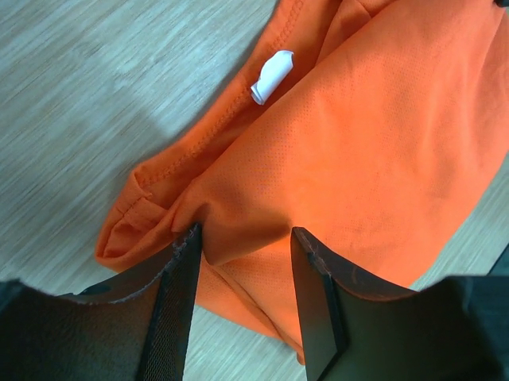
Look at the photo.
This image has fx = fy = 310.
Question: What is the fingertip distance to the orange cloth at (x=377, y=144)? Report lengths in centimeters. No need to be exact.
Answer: That's about 8 cm.

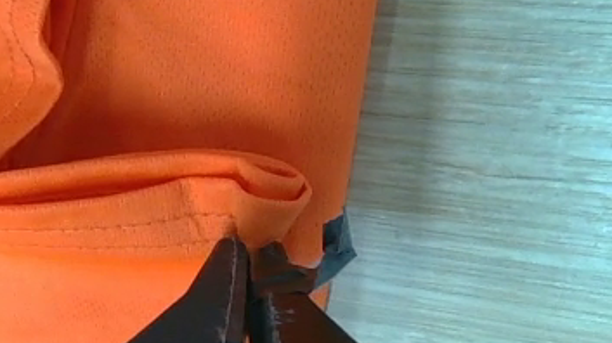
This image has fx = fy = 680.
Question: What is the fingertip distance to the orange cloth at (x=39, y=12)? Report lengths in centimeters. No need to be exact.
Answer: That's about 7 cm.

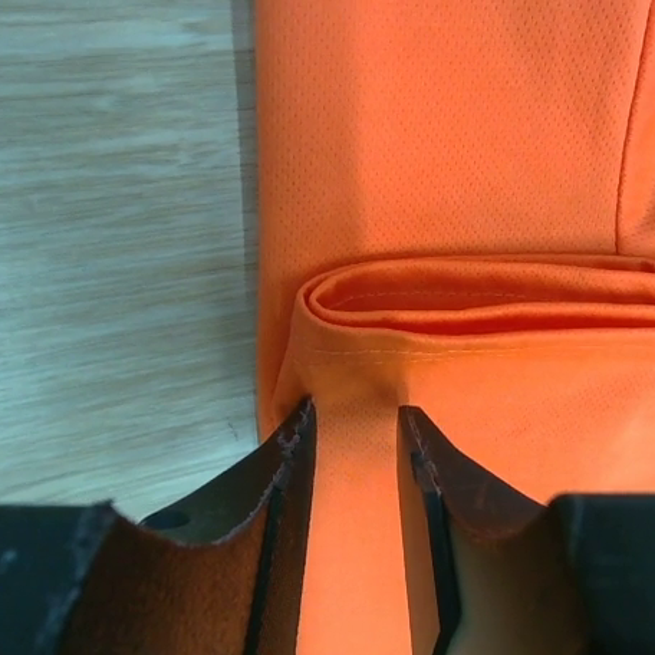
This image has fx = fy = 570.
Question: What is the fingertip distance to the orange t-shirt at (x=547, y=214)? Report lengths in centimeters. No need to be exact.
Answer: That's about 7 cm.

